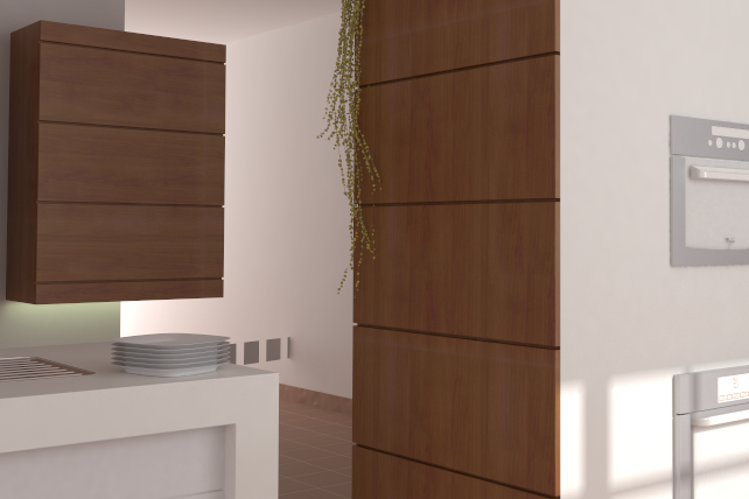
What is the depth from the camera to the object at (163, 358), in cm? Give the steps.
Edge pixels: (111, 358), (229, 355)
True span across the line of sight ≈ 26.2 cm
Span in the image = √((229 − 111)² + (358 − 355)²) = 118 px
Focal length ≈ 1030 px
Depth = focal length × true span ÷ span in the image = 1030 × 26.2 ÷ 118 = 228.7 cm
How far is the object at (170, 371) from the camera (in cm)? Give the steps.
Edge pixels: (124, 369), (217, 368)
True span across the line of sight ≈ 20.7 cm
Span in the image = √((217 − 124)² + (369 − 368)²) = 93 px
Depth = focal length × true span ÷ span in the image = 1030 × 20.7 ÷ 93 = 229.3 cm
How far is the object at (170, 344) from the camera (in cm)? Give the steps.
Edge pixels: (112, 342), (229, 342)
True span across the line of sight ≈ 25.8 cm
Span in the image = 229 − 112 = 117 px
Depth = focal length × true span ÷ span in the image = 1030 × 25.8 ÷ 117 = 227.1 cm
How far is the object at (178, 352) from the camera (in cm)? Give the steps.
Edge pixels: (112, 356), (229, 351)
True span across the line of sight ≈ 26.0 cm
Span in the image = √((229 − 112)² + (356 − 351)²) = 117 px
Depth = focal length × true span ÷ span in the image = 1030 × 26.0 ÷ 117 = 228.9 cm
